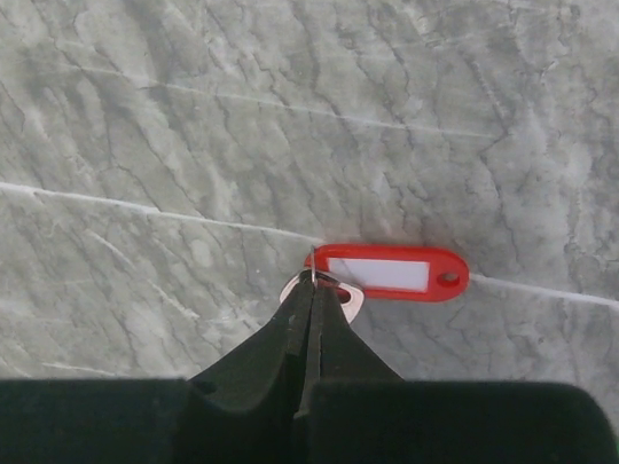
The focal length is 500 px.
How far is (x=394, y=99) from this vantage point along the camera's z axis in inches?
5.12

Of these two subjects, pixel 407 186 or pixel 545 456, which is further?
pixel 407 186

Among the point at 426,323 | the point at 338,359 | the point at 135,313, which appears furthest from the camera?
the point at 135,313

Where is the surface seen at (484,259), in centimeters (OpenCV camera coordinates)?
(5.2, 0.8, 14.5)

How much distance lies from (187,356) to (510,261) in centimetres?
11.9

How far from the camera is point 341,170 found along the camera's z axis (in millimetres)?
142

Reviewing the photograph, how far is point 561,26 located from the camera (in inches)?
4.51

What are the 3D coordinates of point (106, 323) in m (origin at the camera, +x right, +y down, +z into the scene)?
(-0.075, 0.034, 0.186)

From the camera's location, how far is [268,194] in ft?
0.491

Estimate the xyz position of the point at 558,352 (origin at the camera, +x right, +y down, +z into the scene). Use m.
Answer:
(0.080, 0.038, 0.155)

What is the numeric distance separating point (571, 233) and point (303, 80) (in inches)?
3.38

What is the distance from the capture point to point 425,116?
0.130 m

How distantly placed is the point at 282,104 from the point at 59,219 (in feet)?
0.289

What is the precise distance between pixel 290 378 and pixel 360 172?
7.5 cm

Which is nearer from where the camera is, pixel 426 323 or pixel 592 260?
pixel 592 260

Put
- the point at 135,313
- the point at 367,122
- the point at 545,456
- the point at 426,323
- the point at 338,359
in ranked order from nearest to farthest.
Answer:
the point at 545,456 → the point at 338,359 → the point at 367,122 → the point at 426,323 → the point at 135,313

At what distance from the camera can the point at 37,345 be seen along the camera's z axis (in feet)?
0.652

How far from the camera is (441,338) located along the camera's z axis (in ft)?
0.528

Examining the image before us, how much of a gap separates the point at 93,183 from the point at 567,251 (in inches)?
5.73

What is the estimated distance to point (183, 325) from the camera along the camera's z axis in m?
0.180

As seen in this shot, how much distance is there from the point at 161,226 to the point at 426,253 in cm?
8.4

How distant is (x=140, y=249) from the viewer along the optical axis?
0.551 feet

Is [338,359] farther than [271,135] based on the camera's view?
No
